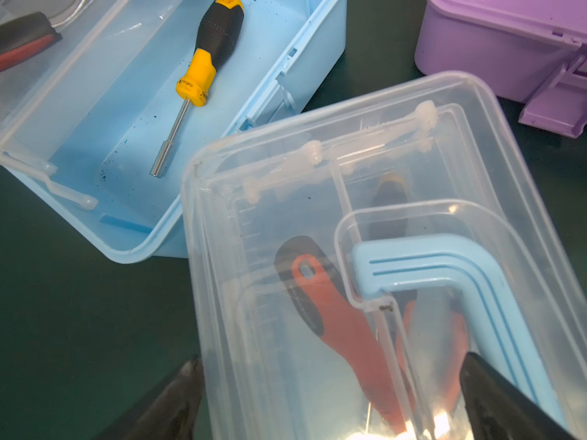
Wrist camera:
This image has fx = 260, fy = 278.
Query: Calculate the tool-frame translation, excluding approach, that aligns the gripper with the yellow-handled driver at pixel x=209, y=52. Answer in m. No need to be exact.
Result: left: 0.12 metres, up: 0.11 metres
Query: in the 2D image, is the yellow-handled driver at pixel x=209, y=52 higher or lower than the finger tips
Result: higher
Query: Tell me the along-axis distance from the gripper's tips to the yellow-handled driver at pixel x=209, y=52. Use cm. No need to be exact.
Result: approximately 23 centimetres
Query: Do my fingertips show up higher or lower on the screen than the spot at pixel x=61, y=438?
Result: higher
